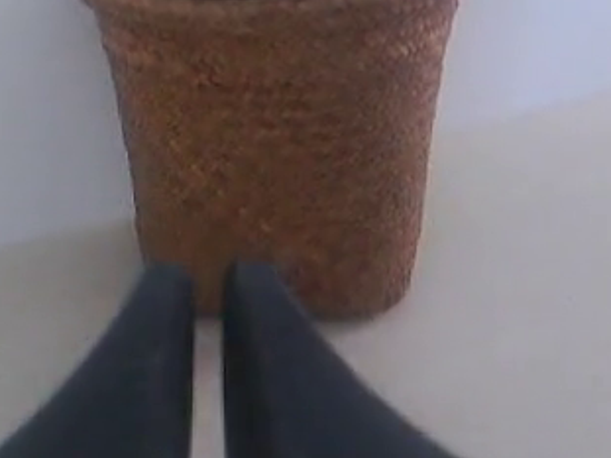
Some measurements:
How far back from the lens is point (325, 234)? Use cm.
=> approx. 59 cm
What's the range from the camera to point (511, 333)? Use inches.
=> approx. 25 in
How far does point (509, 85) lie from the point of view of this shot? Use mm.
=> approx. 883 mm
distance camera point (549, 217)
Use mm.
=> approx. 754 mm
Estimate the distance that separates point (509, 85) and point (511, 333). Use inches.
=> approx. 13 in
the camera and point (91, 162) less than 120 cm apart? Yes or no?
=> yes
